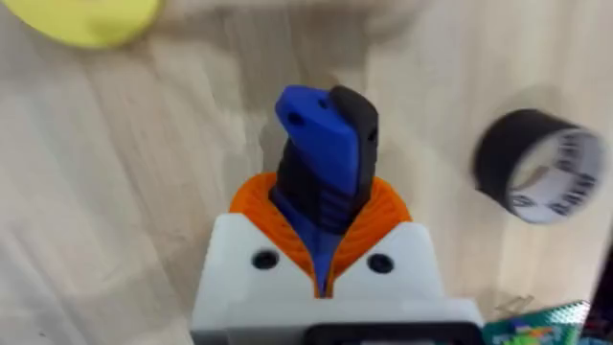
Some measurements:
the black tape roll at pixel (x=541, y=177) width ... 3.8 inches
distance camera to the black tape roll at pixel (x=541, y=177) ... 12.1 inches
